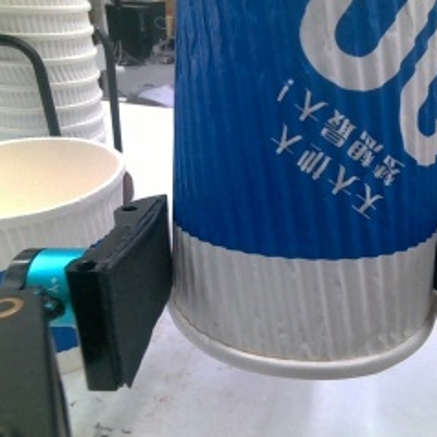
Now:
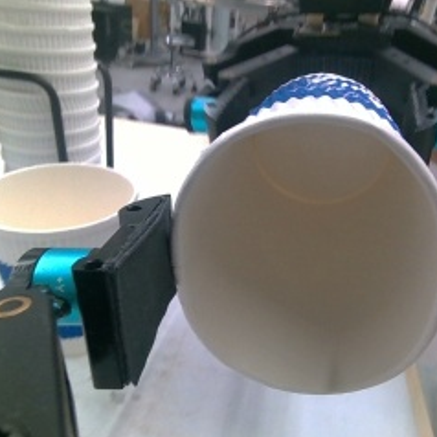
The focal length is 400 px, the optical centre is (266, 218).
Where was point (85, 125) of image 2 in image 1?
[82, 100]
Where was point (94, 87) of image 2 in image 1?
[91, 54]
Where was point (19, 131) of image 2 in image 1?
[5, 107]
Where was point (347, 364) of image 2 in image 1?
out of view
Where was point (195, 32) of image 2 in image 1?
hidden
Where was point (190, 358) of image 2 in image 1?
[198, 378]
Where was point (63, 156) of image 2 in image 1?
[55, 136]
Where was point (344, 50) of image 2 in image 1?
out of view
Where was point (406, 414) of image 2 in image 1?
out of view
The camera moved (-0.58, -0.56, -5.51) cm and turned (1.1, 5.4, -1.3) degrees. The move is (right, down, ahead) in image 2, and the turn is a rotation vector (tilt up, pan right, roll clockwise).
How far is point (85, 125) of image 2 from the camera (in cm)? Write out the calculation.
Match in image 1: (82, 100)
Lens distortion: small
With the camera's turn undone = (82, 100) rotated by (-1.1, -5.4, 1.3) degrees = (38, 98)
Shift in x = 38 - 85 = -47 px
Pixels from centre = 38 - 266 = -228 px
Depth = (focal length × move right - pixels from centre × move ahead) / shift = (400 × (-0.58) - (-228) × (-5.51)) / (-47) = (-232 - 1256.28) / (-47) = -1488.28 / (-47) = 31.7 cm
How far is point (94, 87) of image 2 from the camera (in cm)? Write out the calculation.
Match in image 1: (91, 54)
Lens distortion: small
With the camera's turn undone = (91, 54) rotated by (-1.1, -5.4, 1.3) degrees = (50, 51)
Shift in x = 50 - 94 = -44 px
Pixels from centre = 50 - 266 = -216 px
Depth = (focal length × move right - pixels from centre × move ahead) / shift = (400 × (-0.58) - (-216) × (-5.51)) / (-44) = (-232 - 1190.16) / (-44) = -1422.16 / (-44) = 32.3 cm
